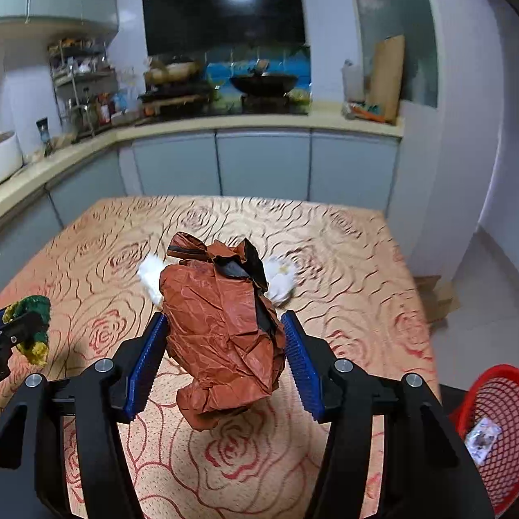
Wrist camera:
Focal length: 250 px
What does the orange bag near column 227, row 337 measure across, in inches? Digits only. 2.0
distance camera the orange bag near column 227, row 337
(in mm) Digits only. 99
